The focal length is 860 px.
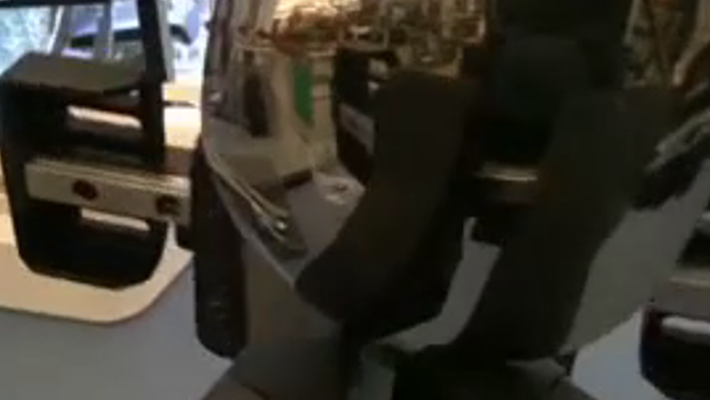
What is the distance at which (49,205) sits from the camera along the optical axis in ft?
0.628

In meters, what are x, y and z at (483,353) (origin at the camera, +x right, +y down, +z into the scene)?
(0.012, 0.014, 0.081)

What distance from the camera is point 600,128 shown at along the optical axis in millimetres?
84

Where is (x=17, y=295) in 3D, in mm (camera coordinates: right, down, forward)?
(-197, 56, 486)

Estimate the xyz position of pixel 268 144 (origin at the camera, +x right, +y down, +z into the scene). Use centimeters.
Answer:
(-1.0, -0.6, 9.4)

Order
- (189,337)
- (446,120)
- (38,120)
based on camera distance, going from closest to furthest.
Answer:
(446,120)
(38,120)
(189,337)

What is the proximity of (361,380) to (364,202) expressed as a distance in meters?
0.020

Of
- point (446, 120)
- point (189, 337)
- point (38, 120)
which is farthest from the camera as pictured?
point (189, 337)

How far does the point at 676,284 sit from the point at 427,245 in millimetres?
102

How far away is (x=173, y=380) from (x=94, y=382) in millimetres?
41

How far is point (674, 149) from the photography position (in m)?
0.089

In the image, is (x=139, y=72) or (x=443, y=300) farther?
(x=139, y=72)

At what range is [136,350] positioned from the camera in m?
0.459

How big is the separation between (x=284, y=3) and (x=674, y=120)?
41 millimetres

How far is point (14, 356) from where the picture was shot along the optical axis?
45.8 cm

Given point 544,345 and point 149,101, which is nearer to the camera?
point 544,345

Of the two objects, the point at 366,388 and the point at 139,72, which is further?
the point at 139,72

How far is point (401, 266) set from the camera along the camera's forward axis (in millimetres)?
87

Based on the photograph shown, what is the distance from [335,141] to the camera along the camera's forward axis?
0.089 metres

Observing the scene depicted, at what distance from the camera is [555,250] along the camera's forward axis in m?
0.086

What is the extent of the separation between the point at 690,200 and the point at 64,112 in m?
0.131

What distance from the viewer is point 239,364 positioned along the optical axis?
3.05 inches
